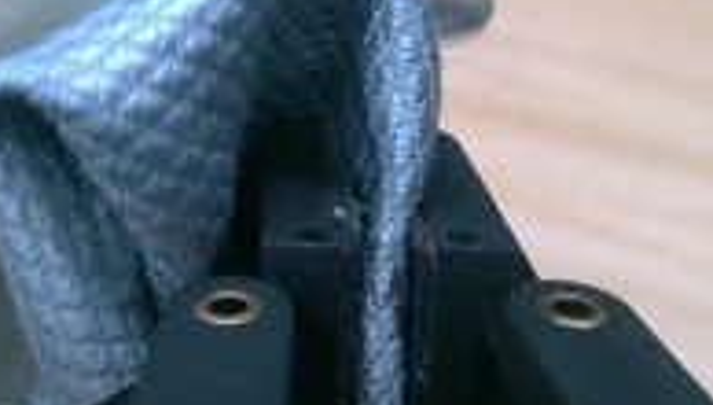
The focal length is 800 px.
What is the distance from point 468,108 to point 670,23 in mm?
96

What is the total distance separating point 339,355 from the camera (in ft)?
0.272

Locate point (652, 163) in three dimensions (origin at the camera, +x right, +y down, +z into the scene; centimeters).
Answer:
(9.9, -1.3, 27.7)

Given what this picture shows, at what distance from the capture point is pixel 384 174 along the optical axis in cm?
8.8

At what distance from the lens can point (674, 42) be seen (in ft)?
1.037

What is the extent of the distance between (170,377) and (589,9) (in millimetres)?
303

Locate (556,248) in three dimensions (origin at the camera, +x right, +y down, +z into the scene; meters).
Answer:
(0.062, 0.014, 0.256)

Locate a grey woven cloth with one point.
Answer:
[248,86]

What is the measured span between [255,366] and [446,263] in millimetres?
23

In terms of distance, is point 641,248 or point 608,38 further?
point 608,38

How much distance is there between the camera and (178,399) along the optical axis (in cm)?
6.0

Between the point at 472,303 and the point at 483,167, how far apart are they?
200 mm

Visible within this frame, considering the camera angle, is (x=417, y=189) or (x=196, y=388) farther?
(x=417, y=189)

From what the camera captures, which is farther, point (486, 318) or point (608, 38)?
point (608, 38)

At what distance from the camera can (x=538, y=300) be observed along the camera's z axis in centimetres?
7.5

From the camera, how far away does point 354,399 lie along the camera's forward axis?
85 millimetres

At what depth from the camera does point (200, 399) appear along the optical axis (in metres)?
0.061

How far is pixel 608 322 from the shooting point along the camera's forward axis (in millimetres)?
72
